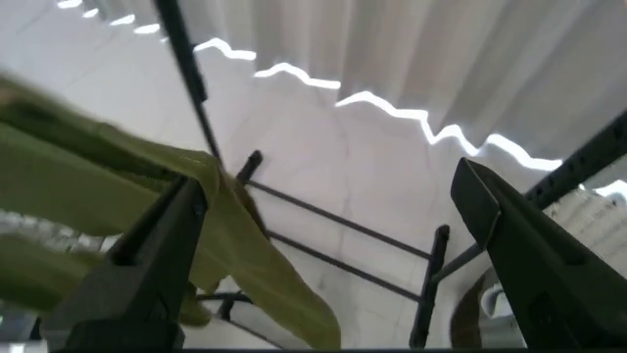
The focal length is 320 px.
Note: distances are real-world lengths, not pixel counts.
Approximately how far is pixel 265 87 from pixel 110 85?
68.4cm

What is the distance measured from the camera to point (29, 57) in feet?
4.760

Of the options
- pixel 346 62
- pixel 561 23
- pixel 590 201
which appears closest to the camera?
pixel 590 201

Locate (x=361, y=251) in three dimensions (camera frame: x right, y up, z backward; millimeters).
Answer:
(162, -244, -1021)

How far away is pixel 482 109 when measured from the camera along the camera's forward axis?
3.745 ft

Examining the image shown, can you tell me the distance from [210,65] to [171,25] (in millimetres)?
947

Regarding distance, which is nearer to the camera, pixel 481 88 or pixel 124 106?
pixel 481 88

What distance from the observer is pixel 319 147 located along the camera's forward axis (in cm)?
124.2

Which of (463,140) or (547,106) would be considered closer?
(547,106)

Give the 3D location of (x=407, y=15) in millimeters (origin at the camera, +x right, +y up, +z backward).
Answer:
(314, 524, -1028)

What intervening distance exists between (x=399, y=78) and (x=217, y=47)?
34.87 inches

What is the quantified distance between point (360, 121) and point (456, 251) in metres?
0.618

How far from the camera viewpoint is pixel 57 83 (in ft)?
4.506

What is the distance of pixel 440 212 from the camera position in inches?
43.57

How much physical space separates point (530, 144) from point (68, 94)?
1885 mm

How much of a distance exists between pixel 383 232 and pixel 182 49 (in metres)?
0.793

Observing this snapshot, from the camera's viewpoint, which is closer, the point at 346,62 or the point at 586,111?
the point at 586,111

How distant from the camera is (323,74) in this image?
1383 millimetres

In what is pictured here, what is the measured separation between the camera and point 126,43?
60.08 inches

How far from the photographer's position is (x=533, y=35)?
0.893 m

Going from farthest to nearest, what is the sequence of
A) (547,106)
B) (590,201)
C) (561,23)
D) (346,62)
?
1. (346,62)
2. (547,106)
3. (561,23)
4. (590,201)

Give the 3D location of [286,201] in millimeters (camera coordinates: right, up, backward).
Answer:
(-85, -90, -1110)

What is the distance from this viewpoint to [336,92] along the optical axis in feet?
4.514
